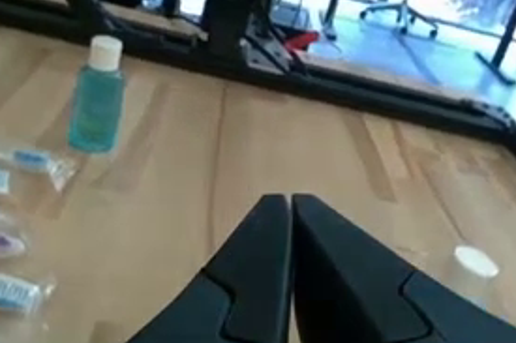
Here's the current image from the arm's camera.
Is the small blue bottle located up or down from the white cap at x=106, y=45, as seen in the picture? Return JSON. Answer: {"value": "down"}
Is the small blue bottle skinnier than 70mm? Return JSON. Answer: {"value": true}
